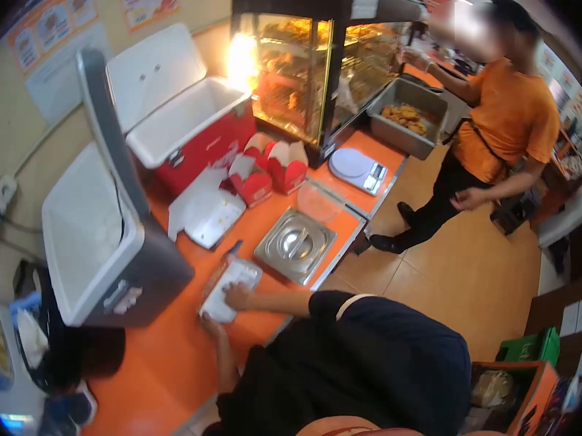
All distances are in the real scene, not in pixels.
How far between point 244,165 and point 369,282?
1.134 m

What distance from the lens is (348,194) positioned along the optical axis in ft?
2.511

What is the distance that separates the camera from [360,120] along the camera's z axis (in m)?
0.892

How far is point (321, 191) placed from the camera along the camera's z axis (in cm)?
76.5

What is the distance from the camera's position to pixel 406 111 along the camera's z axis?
95.2 centimetres

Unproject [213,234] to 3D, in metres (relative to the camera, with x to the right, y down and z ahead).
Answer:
(-0.260, 0.056, 0.718)

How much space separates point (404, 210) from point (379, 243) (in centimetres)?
38.5

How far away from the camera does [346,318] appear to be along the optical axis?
30.6 cm

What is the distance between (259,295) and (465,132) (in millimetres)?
985

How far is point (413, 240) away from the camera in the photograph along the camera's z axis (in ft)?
4.917

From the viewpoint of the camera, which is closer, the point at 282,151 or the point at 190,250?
the point at 190,250

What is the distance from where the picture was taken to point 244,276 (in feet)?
2.107

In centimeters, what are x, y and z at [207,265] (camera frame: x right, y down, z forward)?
(-26.0, 14.6, 65.6)

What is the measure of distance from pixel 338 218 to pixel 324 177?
0.560ft

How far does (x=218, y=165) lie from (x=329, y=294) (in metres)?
0.499

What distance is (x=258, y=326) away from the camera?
638mm

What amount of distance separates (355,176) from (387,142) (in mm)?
331

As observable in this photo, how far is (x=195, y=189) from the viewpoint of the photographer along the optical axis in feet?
2.414

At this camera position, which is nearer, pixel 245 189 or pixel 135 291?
pixel 135 291

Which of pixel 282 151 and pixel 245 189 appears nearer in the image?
pixel 245 189

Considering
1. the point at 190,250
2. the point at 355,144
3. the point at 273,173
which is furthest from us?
the point at 355,144

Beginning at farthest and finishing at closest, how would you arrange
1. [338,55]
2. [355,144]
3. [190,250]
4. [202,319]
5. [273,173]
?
1. [355,144]
2. [273,173]
3. [190,250]
4. [202,319]
5. [338,55]

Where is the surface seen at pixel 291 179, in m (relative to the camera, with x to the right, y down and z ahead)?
(0.001, -0.119, 0.684)
